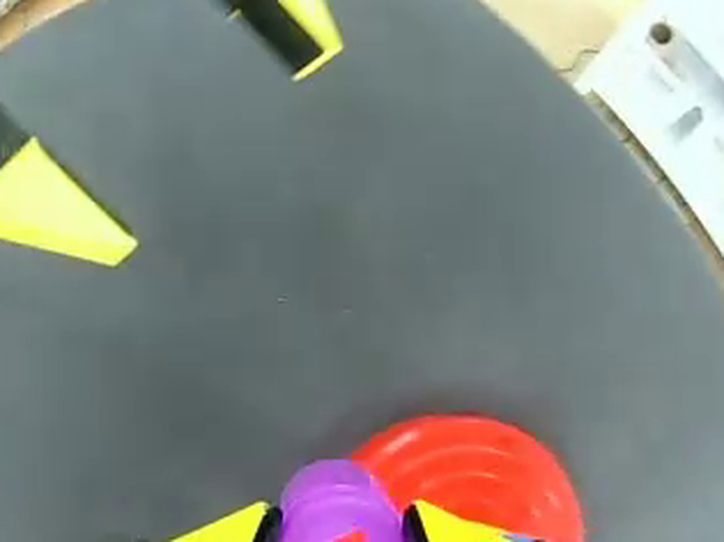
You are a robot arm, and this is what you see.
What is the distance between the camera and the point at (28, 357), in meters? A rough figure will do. about 0.24 meters
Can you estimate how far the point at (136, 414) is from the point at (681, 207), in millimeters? about 1675 millimeters
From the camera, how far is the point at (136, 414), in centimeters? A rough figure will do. about 24 centimeters
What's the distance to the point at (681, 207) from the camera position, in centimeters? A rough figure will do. about 137 centimeters
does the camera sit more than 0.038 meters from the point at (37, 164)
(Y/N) Y
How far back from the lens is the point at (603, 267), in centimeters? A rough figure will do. about 35 centimeters
